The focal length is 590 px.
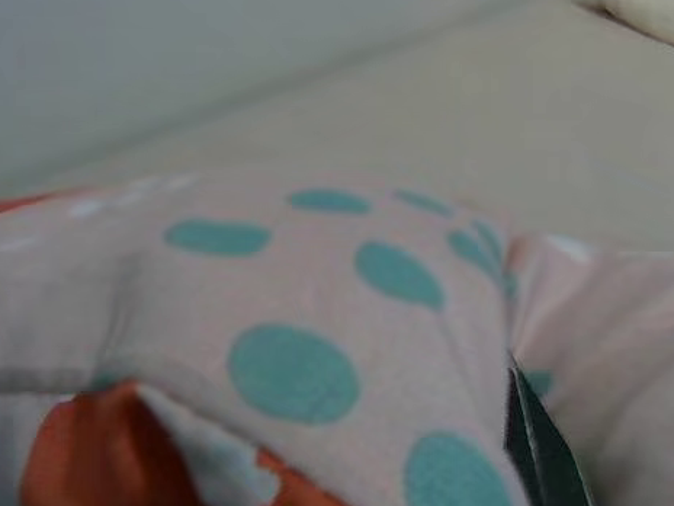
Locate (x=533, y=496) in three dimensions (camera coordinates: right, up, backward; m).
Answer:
(0.022, -0.027, -0.065)

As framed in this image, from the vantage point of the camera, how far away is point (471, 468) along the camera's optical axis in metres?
0.06

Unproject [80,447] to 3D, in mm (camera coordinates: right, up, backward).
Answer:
(-28, -21, -69)

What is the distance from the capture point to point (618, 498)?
0.07 meters

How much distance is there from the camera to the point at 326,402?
0.06 metres

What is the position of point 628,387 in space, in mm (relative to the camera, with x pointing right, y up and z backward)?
(45, -21, -89)

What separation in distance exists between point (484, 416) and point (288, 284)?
0.03 metres

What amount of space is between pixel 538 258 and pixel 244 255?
6.9 centimetres

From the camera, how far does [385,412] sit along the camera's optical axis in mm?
63

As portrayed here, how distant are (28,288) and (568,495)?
0.07 m

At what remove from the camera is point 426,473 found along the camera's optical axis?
0.06 m

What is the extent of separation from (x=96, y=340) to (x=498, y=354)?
49 mm

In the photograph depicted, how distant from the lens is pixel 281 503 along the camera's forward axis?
6.3cm

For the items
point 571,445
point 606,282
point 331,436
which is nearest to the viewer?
point 331,436

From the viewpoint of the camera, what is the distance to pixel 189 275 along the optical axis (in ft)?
0.24

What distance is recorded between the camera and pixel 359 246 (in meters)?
0.08

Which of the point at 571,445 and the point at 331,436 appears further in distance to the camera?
the point at 571,445

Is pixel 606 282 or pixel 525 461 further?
pixel 606 282

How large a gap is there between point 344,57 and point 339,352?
956mm

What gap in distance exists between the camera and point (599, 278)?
0.378 feet

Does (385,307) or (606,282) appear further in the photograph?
(606,282)

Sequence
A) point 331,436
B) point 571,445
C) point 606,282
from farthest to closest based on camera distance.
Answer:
point 606,282 > point 571,445 > point 331,436
